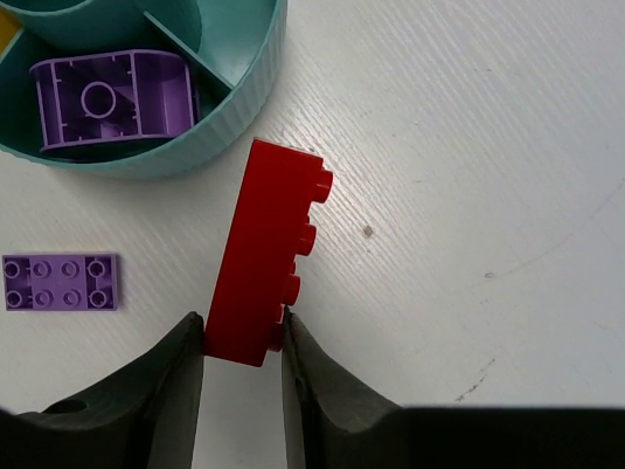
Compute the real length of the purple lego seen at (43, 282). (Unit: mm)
about 63 mm

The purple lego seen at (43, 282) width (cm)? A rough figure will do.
about 3 cm

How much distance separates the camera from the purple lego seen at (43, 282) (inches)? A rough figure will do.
about 10 in

